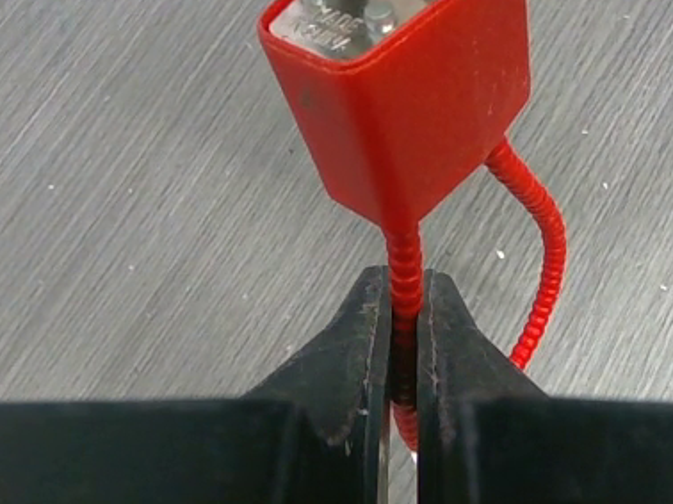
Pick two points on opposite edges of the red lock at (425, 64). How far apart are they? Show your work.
True size ≈ 3.1 cm
Edge pixels: (298, 121), (525, 20)
Size in the image = sqrt((525 - 298)^2 + (121 - 20)^2) = 248 px
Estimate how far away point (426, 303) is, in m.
0.119
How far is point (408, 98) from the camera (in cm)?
7.8
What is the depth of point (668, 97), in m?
0.281
